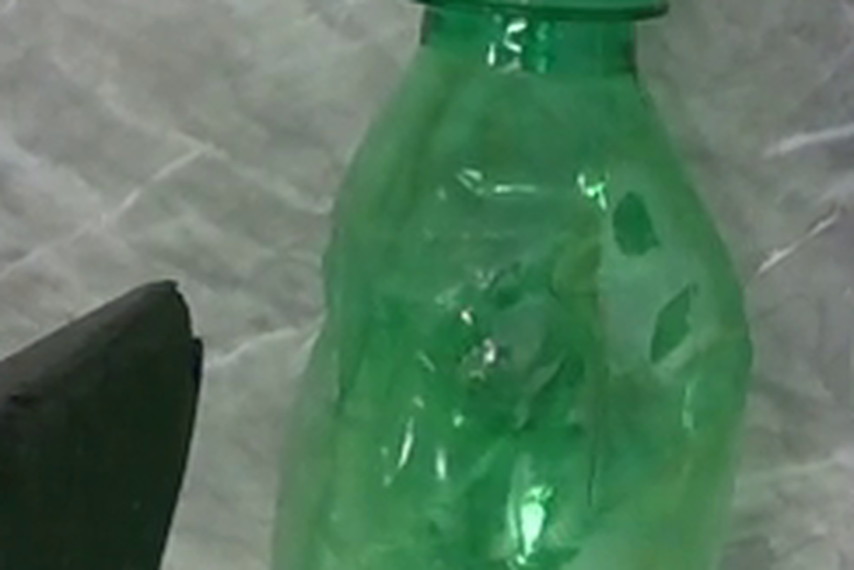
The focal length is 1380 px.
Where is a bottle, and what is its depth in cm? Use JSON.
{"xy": [509, 473], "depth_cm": 16.1}
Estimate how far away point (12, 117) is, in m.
0.196
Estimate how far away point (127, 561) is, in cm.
12.8
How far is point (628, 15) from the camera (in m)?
0.157
